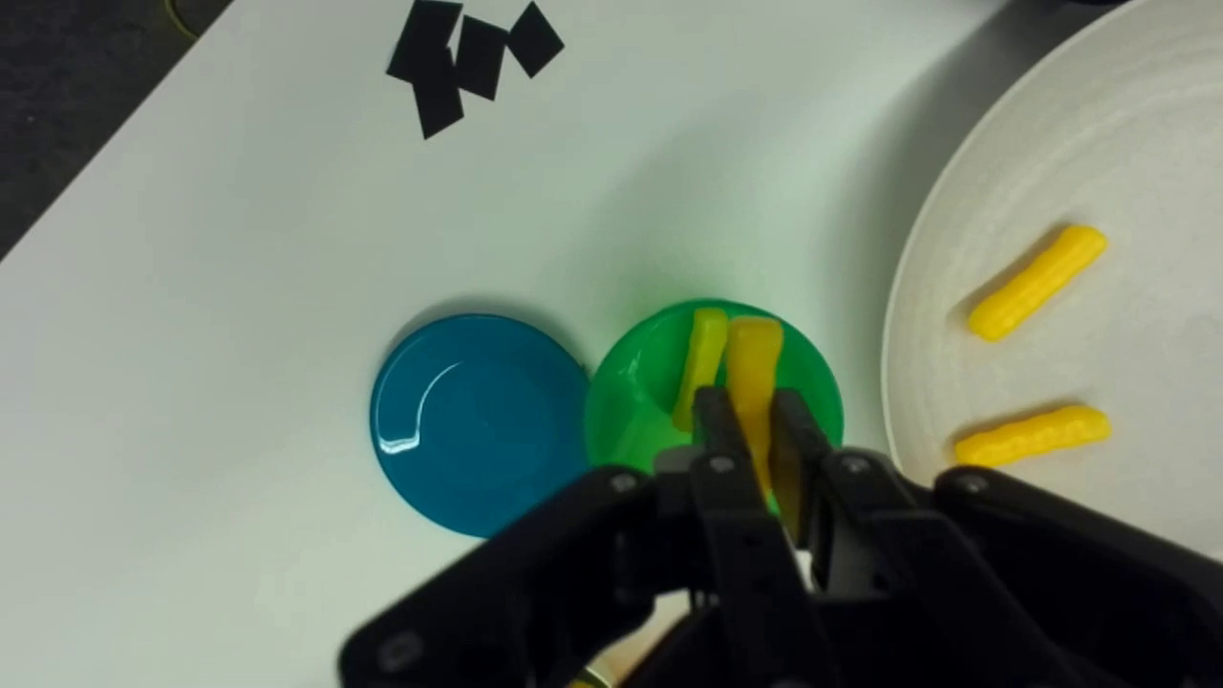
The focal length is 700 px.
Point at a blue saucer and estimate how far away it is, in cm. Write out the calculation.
Pixel: (478, 404)
Endpoints: (389, 478), (568, 354)
Size in the image = sqrt((568 - 389)^2 + (478 - 354)^2) = 218 px
True size: about 9.7 cm
Depth = focal length * true size / size in the image = 700 * 9.7 / 218 = 31.1 cm
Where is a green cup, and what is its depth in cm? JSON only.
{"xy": [634, 385], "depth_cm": 21.6}
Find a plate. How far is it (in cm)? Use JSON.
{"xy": [1093, 149], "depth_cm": 25.3}
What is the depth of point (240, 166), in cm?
28.9
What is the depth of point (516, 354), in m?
0.287
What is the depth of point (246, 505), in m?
0.324
